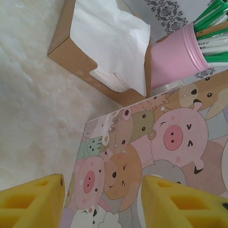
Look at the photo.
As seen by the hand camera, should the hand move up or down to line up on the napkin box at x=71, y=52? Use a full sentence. In the wrist camera frame, the gripper points at the napkin box at x=71, y=52 by going up.
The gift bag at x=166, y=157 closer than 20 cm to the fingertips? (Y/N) Y.
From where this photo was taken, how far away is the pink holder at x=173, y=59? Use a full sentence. From where the picture was taken, the pink holder at x=173, y=59 is about 40.1 cm away.
